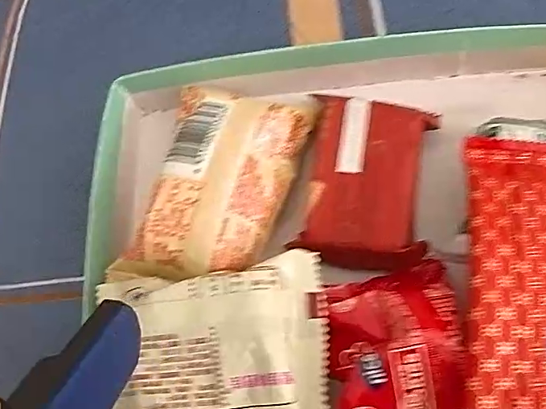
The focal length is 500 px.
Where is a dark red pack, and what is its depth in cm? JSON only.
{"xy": [364, 185], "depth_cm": 18.8}
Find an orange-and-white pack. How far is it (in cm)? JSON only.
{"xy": [219, 185], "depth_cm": 18.0}
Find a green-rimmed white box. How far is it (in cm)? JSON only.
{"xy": [396, 46], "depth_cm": 21.7}
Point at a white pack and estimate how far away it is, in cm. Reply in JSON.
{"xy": [219, 357], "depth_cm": 14.6}
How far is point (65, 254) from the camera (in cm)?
21.5
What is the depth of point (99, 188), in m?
0.196
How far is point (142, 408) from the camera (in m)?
0.140
